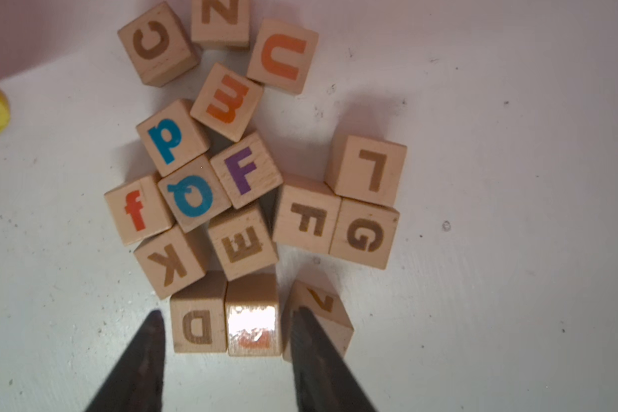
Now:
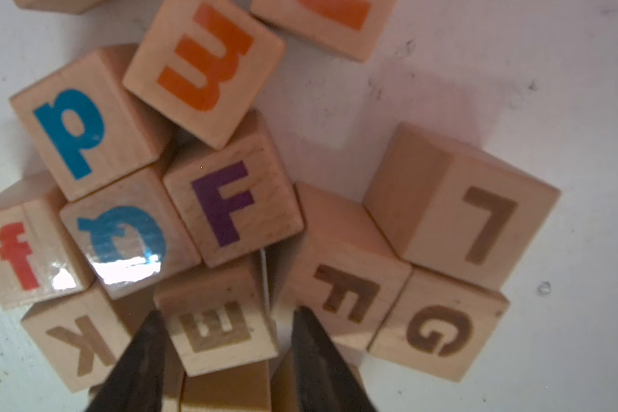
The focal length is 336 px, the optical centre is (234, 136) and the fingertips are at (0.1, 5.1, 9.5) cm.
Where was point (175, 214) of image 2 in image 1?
[216, 179]
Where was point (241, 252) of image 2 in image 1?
[252, 197]
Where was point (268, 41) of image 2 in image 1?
[255, 88]
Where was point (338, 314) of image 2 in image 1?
[308, 232]
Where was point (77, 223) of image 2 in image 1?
[166, 188]
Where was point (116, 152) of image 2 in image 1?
[187, 148]
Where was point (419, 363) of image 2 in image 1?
[359, 258]
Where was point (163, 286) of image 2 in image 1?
[212, 223]
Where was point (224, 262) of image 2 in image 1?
[244, 205]
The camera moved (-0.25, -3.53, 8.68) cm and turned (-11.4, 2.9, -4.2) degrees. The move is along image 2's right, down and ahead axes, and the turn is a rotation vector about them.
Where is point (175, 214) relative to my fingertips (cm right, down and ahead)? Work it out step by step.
Match in image 1: (216, 179)
Lens distortion: small
Without the rotation = (216, 179) rotated by (11.4, -2.9, 4.2) degrees = (198, 110)
Disparity in y = 110 - 214 = -104 px
Pixels from centre = 110 - 136 = -26 px
Depth = (focal length · move down - pixels from centre · move ahead) / disparity = (336 · (-3.53) - (-26) · 8.68) / (-104) = (-1186.08 - (-225.68)) / (-104) = -960.4 / (-104) = 9.2 cm
Right of the camera ≈ -1.6 cm
Down from the camera ≈ 2.0 cm
From the fingertips = (right, down, depth) - fingertips = (-1.6, 2.0, 9.2) - (0.1, 5.1, 9.5) = (-1.7, -3.1, -0.3) cm
Would closing now pinch that exact spot? no
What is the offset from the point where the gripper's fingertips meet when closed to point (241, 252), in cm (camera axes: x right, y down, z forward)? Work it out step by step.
Match in image 1: (252, 197)
Lens distortion: small
Without the rotation = (252, 197) rotated by (11.4, -2.9, 4.2) degrees = (233, 130)
Disparity in y = 130 - 252 = -122 px
Pixels from centre = 130 - 136 = -6 px
Depth = (focal length · move down - pixels from centre · move ahead) / disparity = (336 · (-3.53) - (-6) · 8.68) / (-122) = (-1186.08 - (-52.08)) / (-122) = -1134 / (-122) = 9.3 cm
Right of the camera ≈ 0.2 cm
Down from the camera ≈ 3.0 cm
From the fingertips = (right, down, depth) - fingertips = (0.2, 3.0, 9.3) - (0.1, 5.1, 9.5) = (0.1, -2.1, -0.2) cm
Would closing now pinch that exact spot? no
